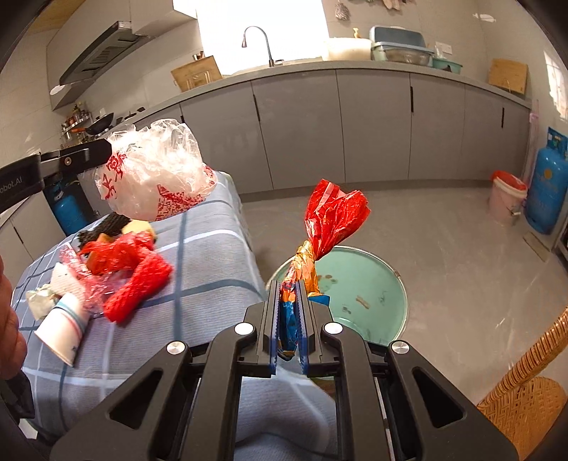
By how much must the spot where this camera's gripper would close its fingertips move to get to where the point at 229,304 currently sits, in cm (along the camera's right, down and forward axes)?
(-5.5, 3.3, 7.4)

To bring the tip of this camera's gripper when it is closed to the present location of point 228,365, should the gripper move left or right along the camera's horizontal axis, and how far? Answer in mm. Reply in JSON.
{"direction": "left", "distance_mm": 18}

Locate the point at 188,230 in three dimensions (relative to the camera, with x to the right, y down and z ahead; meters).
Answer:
(-0.152, -0.004, 0.324)

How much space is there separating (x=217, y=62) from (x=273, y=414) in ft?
6.04

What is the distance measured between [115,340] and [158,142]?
0.22m

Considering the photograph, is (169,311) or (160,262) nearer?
(169,311)

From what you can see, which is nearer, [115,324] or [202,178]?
[202,178]

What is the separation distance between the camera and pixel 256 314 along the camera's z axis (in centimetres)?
9.1

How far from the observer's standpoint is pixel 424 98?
0.83 meters

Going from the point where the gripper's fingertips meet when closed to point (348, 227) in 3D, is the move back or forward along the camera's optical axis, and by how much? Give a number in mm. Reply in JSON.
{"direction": "forward", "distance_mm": 38}

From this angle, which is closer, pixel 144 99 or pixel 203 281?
pixel 203 281

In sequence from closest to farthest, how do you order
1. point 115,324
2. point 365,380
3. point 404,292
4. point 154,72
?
point 365,380
point 115,324
point 404,292
point 154,72

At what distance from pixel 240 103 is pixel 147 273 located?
1045 millimetres

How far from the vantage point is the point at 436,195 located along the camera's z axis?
111.5 cm

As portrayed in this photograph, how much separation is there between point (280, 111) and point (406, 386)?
1.16 meters

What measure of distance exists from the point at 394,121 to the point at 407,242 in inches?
25.14

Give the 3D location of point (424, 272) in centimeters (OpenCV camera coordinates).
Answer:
(55.7, 15.9, 74.1)

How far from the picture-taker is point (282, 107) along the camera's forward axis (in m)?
0.98

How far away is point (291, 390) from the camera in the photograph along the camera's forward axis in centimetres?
14.5

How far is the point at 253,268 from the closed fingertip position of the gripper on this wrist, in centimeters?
16.4

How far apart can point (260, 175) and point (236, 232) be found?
3.198 feet

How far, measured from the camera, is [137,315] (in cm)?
20.0

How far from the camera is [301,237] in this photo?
104.3 cm

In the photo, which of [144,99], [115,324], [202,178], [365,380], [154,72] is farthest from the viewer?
[144,99]

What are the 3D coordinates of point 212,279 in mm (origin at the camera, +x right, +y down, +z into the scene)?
(-80, 51, 232)

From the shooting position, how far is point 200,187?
144 mm

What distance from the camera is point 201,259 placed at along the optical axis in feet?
0.86
